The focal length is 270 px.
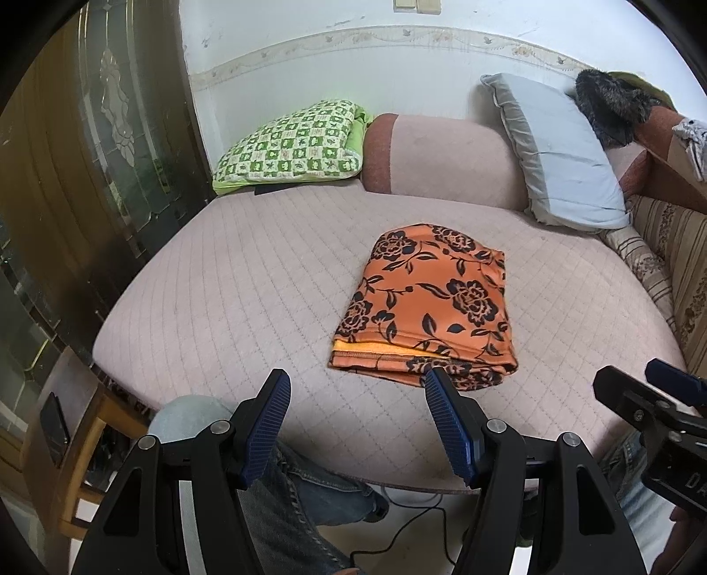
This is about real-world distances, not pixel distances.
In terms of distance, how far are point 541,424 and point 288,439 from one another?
1.324 ft

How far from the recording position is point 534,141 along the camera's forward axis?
626 millimetres

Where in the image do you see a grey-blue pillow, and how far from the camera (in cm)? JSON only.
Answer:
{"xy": [557, 155], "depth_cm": 60.3}

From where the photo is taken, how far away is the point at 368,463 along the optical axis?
0.333 m

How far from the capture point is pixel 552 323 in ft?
1.508

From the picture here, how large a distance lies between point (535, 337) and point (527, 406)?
0.152 m

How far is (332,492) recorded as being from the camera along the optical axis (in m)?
0.363

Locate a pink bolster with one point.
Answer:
(442,159)

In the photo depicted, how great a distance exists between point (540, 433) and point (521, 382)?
98 millimetres

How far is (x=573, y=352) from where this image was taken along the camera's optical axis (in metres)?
0.399

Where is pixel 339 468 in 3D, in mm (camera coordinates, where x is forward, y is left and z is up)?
(339, 19, -253)

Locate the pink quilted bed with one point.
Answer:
[248, 288]

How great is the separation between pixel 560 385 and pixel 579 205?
59.1cm

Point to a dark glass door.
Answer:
(89, 177)

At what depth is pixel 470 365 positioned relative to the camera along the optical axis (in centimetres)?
35.8

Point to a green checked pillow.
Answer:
(292, 146)

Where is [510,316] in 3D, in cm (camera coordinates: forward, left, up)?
(49.0, -32.1, -4.5)

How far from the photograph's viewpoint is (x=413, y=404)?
1.276 feet

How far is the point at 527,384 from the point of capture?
378mm
